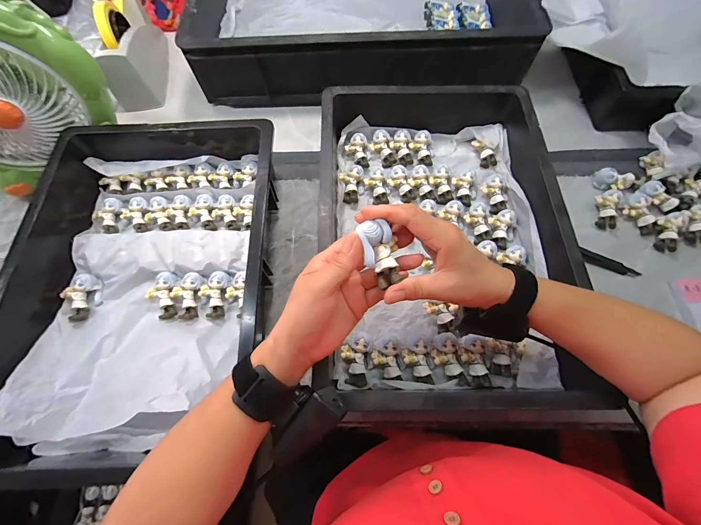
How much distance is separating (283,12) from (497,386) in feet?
2.663

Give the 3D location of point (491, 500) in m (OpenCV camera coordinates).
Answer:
(0.104, 0.176, 0.231)

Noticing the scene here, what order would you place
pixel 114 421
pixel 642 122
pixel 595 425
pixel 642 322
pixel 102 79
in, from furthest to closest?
pixel 642 122 > pixel 102 79 > pixel 595 425 > pixel 114 421 > pixel 642 322

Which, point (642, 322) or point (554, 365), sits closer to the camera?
point (642, 322)

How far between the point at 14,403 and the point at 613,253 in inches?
30.60

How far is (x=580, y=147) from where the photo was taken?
543 millimetres

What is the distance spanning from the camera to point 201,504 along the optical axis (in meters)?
0.230

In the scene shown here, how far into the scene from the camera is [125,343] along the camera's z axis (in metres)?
0.400

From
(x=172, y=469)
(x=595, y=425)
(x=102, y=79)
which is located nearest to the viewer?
(x=172, y=469)

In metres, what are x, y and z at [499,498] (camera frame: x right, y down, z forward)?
(0.110, 0.174, 0.231)

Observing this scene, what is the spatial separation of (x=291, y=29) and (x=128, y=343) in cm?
65.7

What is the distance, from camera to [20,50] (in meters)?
0.363

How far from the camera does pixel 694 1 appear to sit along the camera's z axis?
53.8cm

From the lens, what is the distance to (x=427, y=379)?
1.238 feet

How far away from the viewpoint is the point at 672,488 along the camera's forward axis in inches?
8.87

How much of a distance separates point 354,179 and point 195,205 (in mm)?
241

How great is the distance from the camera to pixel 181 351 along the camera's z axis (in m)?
0.371

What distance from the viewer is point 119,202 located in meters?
0.471

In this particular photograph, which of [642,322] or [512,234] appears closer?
[642,322]

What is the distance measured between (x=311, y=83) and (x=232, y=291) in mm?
380

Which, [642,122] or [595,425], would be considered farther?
[642,122]

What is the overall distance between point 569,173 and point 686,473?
1.402ft

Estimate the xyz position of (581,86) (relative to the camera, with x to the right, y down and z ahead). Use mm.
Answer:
(419, -319, 566)
